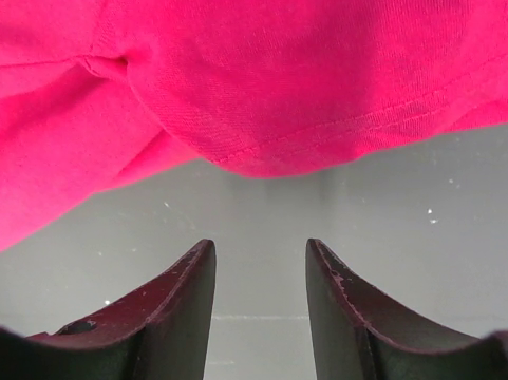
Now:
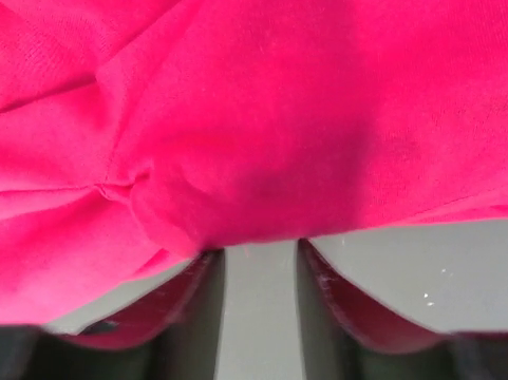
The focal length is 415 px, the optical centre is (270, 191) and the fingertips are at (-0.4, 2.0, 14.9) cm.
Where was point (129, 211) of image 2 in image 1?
[120, 88]
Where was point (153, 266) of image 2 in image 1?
[142, 164]
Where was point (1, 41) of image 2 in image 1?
out of view
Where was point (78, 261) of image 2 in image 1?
[58, 155]
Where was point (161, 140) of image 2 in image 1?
out of view
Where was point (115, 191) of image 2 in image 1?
[103, 64]
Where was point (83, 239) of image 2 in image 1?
[66, 126]
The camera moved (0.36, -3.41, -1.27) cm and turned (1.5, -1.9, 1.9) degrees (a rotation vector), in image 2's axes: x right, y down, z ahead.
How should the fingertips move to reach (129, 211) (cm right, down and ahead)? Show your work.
Match in image 1: (120, 88)
Lens distortion: small
Corrected for the turn = (120, 88) rotated by (-1.5, 1.9, -1.9) degrees = (133, 105)
Shift in y = 105 − 211 = -106 px
Pixels from centre = 105 − 191 = -86 px
Depth = (focal length × move down − pixels from centre × move ahead) / shift = (415 × (-3.41) − (-86) × (-1.27)) / (-106) = (-1415.15 − 109.22) / (-106) = -1524.37 / (-106) = 14.4 cm
Right of the camera = (x − centre x) × depth / focal length = (129 − 270) × 14.4 / 415 = -4.9 cm
Down from the camera = (y − centre y) × depth / focal length = (211 − 191) × 14.4 / 415 = 0.7 cm
Offset = (right, down, depth) − fingertips = (-4.9, 0.7, 14.4) − (-0.4, 2.0, 14.9) = (-4.5, -1.3, -0.5) cm
Would closing now pinch that exact spot? maybe
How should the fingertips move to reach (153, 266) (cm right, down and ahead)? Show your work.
Match in image 1: (142, 164)
Lens distortion: small
Corrected for the turn = (142, 164) rotated by (-1.5, 1.9, -1.9) degrees = (156, 179)
Shift in y = 179 − 266 = -87 px
Pixels from centre = 179 − 191 = -12 px
Depth = (focal length × move down − pixels from centre × move ahead) / shift = (415 × (-3.41) − (-12) × (-1.27)) / (-87) = (-1415.15 − 15.24) / (-87) = -1430.39 / (-87) = 16.4 cm
Right of the camera = (x − centre x) × depth / focal length = (153 − 270) × 16.4 / 415 = -4.6 cm
Down from the camera = (y − centre y) × depth / focal length = (266 − 191) × 16.4 / 415 = 3.0 cm
Offset = (right, down, depth) − fingertips = (-4.6, 3.0, 16.4) − (-0.4, 2.0, 14.9) = (-4.2, 1.0, 1.5) cm
Would closing now pinch that exact spot? no
